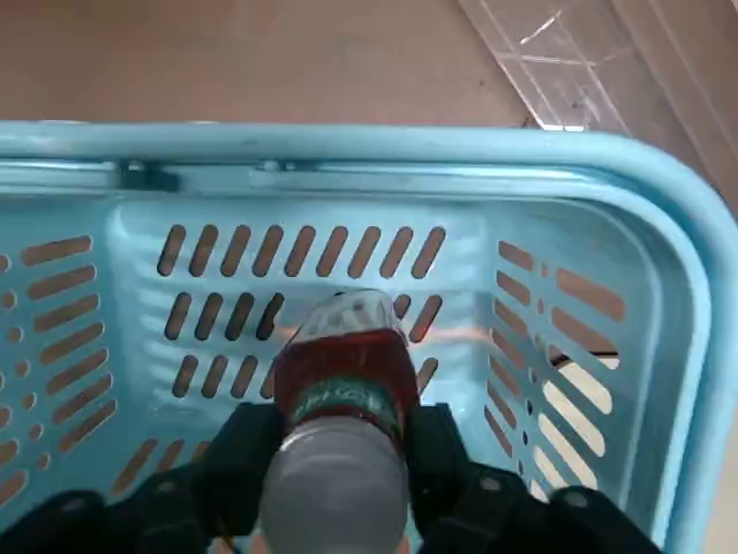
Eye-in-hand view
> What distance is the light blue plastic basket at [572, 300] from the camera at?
20 centimetres.
